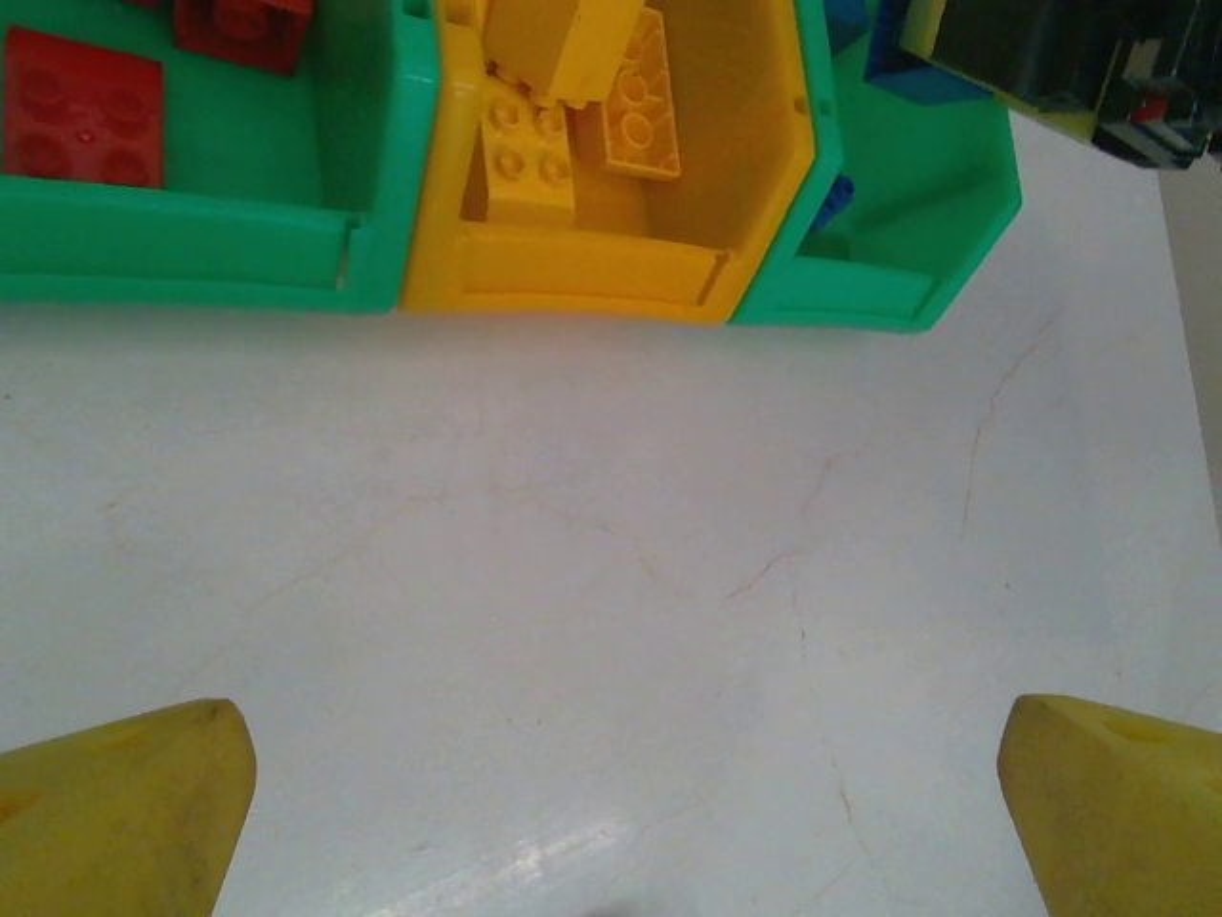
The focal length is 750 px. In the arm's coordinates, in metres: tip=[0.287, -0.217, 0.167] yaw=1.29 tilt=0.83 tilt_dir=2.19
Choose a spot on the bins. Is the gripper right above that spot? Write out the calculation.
Bins: pixel (575, 277)
Where the gripper would land: (334, 652)
Error right in the picture ≈ 0.056 m
Error up in the picture ≈ 0.111 m
Picture right, in the arm's axes = (cos(yaw), sin(yaw)) = (cos(1.29), sin(1.29)) = (0.277, 0.961)
Picture up, in the arm's axes = (-sin(yaw), cos(yaw)) = (-0.961, 0.277)
Move = error right × picture right + error up × picture up = 0.056 × (0.277, 0.961) + 0.111 × (-0.961, 0.277) = (-0.091, 0.085) m
Target = tip + move = (0.287, -0.217) + (-0.091, 0.085) = (0.196, -0.132) m
Length of the move = √((-0.091)² + 0.085²) = 0.125 m
Lined up (within 0.02 m)? 0.125 ≥ 0.02, so no
